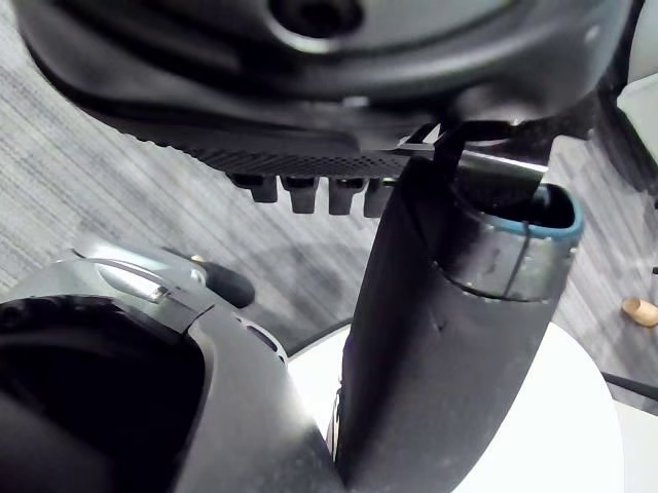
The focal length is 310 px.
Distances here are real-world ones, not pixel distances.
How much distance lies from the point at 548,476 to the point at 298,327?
47.1 cm

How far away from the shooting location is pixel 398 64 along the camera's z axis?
4.0 centimetres

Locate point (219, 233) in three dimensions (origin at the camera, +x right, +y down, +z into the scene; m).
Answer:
(-0.231, -0.058, 0.588)

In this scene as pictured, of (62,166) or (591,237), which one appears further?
(591,237)

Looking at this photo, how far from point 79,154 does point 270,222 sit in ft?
1.066

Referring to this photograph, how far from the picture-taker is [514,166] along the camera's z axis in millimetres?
47

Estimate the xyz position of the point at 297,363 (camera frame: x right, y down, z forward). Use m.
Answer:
(-0.039, 0.091, 0.281)

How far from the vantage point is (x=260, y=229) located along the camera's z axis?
0.615 m

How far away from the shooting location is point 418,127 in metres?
0.050

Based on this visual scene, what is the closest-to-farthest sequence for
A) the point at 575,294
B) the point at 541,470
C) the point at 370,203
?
the point at 370,203
the point at 541,470
the point at 575,294

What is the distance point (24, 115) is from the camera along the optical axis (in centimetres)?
47.6

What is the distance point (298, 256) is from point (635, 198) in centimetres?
126.8

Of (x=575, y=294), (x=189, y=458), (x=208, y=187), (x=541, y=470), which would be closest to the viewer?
(x=189, y=458)

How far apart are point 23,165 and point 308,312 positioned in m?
0.539

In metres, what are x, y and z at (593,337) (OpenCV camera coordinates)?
(0.865, 0.251, 1.045)

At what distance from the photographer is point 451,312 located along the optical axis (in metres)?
0.043

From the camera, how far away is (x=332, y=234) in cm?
67.0

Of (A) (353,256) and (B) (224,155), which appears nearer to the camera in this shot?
(B) (224,155)

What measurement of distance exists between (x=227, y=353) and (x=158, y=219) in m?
0.533

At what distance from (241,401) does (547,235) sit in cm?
8.6

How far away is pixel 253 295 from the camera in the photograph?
0.614 m

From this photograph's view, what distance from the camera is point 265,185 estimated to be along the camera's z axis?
12.4 cm

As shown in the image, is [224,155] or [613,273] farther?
[613,273]
